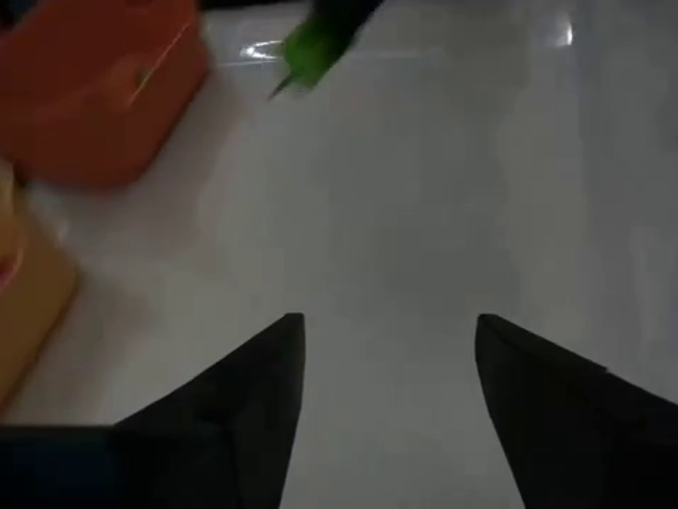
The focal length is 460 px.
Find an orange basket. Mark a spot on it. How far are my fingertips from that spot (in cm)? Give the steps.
Where the fingertips would meet: pixel (397, 338), depth: about 11.0 cm
Orange basket: pixel (74, 72), depth: about 43.1 cm
Forward = object depth - fingertip depth = 43.1 - 11.0 = 32.1 cm
Right of the fingertips: about -27.8 cm
Down from the fingertips: about -19.6 cm
Straight-line distance = sqrt(forward^2 + right^2 + down^2) = sqrt(32.1^2 + (-27.8)^2 + (-19.6)^2) = 46.8 cm
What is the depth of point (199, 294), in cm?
29.3
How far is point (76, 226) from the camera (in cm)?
35.8
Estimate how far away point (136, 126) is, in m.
0.348
